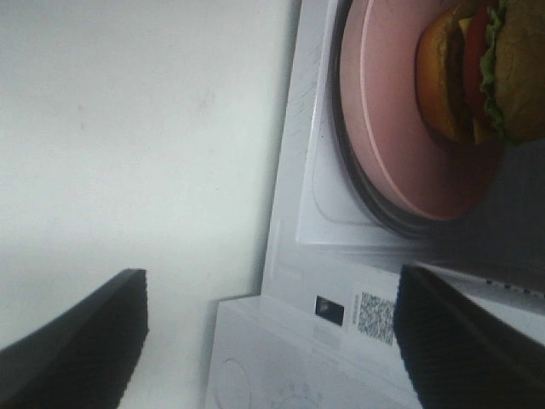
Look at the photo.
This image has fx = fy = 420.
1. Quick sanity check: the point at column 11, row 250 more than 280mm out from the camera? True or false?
false
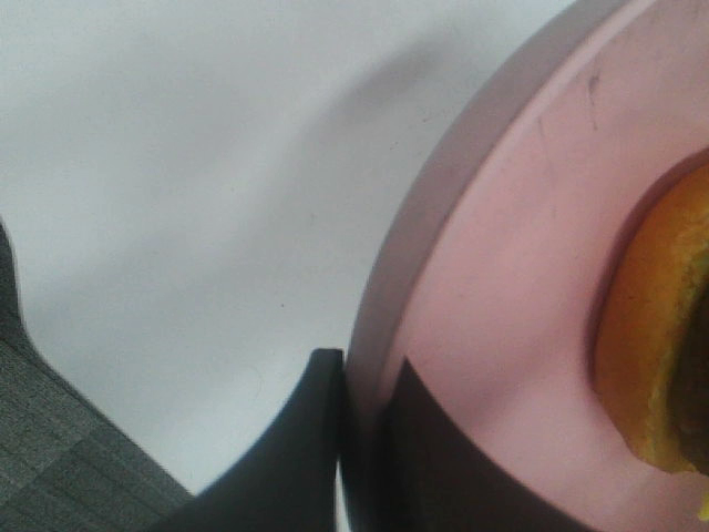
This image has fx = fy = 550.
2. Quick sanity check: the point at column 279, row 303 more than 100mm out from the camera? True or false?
true
